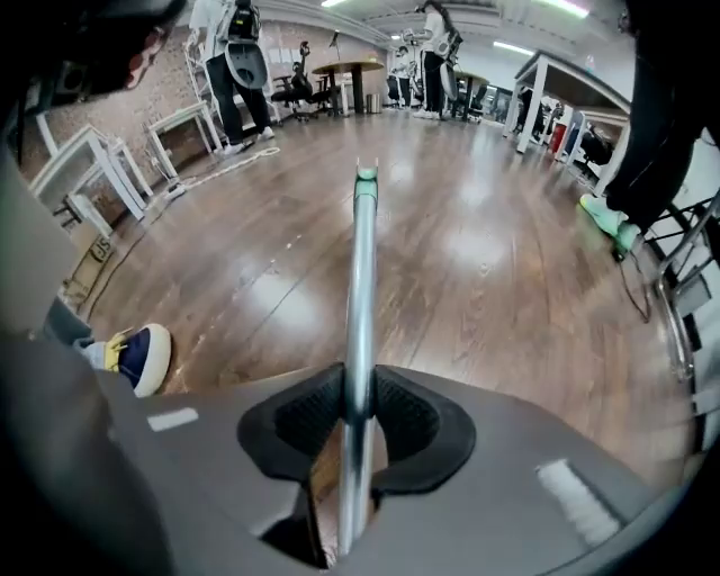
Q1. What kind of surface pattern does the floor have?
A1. The floor has a brown wood-grain plank pattern.

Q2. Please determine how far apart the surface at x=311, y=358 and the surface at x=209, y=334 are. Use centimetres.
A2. 15.0

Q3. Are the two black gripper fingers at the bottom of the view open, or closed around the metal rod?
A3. They are closed around the metal rod.

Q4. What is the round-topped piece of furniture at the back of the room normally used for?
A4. It is a table, normally used for putting things on or sitting around.

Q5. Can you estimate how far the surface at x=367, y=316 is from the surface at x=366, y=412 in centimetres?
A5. 6.2

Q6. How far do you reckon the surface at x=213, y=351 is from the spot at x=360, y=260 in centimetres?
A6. 21.2

